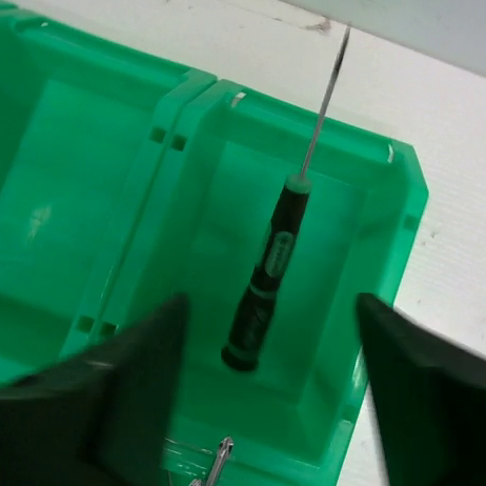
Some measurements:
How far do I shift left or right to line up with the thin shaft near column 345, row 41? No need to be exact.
Right by 5 centimetres.
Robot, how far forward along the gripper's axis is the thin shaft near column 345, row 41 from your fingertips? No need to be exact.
Approximately 20 centimetres.
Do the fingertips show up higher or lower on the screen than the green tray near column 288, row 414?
Higher.
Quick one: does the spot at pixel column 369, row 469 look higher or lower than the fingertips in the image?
Lower.
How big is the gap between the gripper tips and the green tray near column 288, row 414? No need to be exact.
Approximately 11 centimetres.
